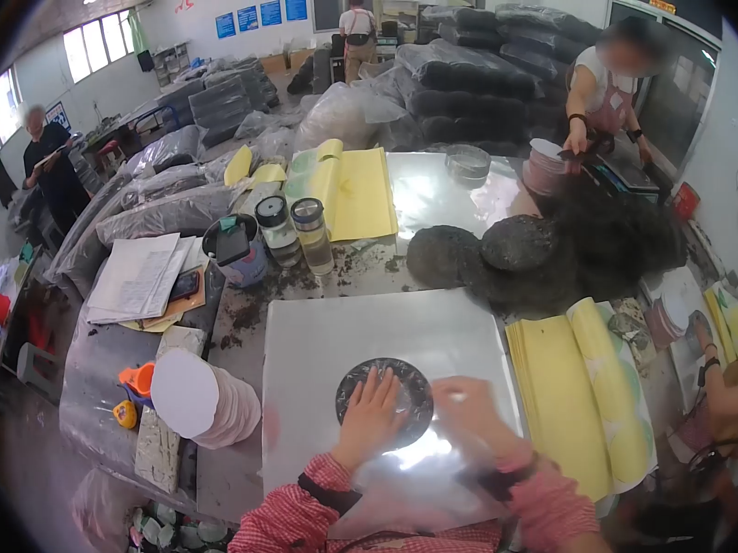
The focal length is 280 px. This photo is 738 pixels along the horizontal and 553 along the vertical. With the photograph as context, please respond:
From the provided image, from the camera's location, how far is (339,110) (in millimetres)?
1638

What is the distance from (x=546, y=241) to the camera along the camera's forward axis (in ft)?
1.89

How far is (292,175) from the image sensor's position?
3.021ft

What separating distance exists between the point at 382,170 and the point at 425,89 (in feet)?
3.25

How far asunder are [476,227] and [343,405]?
0.62 metres

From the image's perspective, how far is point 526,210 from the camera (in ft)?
2.79

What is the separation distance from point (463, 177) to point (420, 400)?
758 millimetres

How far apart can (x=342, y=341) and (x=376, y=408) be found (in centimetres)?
18.9

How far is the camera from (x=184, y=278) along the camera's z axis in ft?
2.14

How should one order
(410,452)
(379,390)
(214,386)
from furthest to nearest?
(410,452)
(379,390)
(214,386)

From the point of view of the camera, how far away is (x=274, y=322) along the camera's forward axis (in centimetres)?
60.4

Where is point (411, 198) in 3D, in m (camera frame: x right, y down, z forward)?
(0.127, -0.237, 0.829)

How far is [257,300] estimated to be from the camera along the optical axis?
0.66 m

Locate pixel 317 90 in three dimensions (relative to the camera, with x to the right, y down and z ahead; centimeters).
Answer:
(-69.5, -246.7, 311.7)

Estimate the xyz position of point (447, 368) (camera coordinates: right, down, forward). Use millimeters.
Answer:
(164, 194, 557)

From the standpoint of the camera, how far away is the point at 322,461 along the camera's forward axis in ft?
1.14

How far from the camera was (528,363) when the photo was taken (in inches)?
20.17

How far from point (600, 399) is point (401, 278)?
560 millimetres

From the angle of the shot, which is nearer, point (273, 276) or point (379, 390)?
point (379, 390)

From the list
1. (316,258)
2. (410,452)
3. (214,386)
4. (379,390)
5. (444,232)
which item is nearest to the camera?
(214,386)

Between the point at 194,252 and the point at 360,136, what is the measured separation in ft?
4.75

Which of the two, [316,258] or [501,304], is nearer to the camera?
[501,304]
